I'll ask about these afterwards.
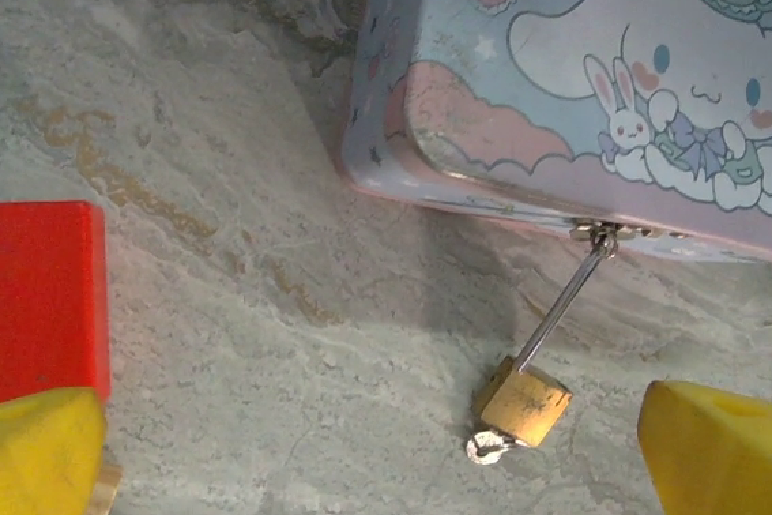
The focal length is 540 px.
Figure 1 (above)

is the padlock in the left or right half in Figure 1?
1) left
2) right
2
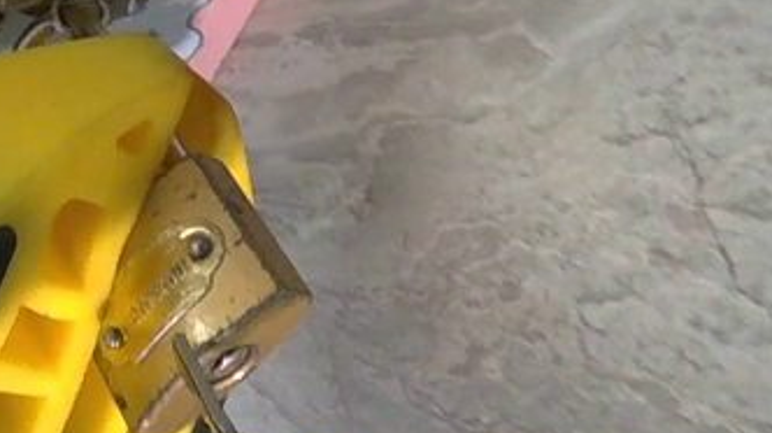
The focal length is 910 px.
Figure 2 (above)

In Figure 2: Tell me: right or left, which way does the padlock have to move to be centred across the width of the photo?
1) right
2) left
1
